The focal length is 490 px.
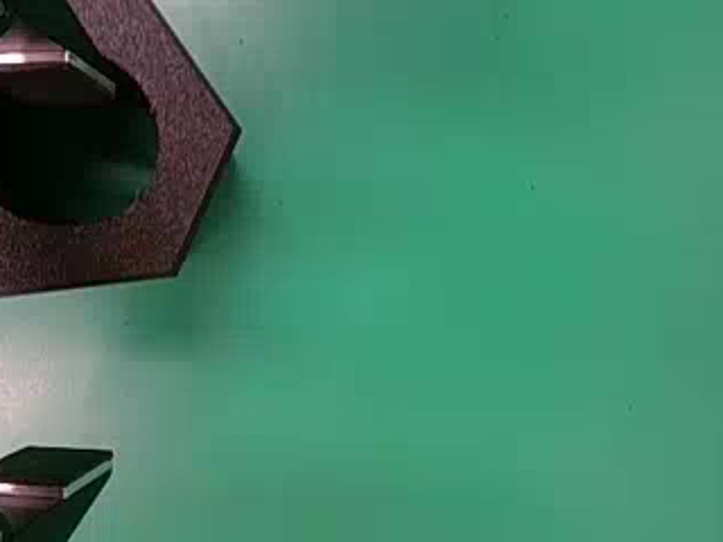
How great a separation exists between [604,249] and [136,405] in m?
0.240

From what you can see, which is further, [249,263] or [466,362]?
[466,362]

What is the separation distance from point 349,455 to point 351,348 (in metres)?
0.050

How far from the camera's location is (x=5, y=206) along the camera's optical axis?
13.8 centimetres

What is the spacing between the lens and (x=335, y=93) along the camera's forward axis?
214 millimetres

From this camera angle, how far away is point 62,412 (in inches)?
7.37

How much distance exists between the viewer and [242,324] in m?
0.207

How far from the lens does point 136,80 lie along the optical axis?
0.141 meters

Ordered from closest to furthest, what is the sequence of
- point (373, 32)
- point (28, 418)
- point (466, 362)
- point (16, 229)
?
point (16, 229) → point (28, 418) → point (373, 32) → point (466, 362)

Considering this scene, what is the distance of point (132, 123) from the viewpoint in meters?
0.185

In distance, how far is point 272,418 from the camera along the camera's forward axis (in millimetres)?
213

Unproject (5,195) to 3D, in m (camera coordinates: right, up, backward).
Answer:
(-0.112, 0.024, -0.149)

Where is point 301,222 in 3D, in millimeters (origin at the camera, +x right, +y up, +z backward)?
(-26, 21, -212)

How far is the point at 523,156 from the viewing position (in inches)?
9.60

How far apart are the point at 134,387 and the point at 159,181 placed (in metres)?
0.095

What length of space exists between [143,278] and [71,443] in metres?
0.093

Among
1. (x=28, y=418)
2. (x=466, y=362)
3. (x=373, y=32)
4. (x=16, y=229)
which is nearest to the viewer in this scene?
(x=16, y=229)

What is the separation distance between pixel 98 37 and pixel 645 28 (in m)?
0.265

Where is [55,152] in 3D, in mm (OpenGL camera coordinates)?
(-114, 44, -178)

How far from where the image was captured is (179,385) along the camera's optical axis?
200mm

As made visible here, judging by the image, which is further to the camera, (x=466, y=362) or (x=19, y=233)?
(x=466, y=362)

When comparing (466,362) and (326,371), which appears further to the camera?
(466,362)

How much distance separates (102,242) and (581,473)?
0.262 meters
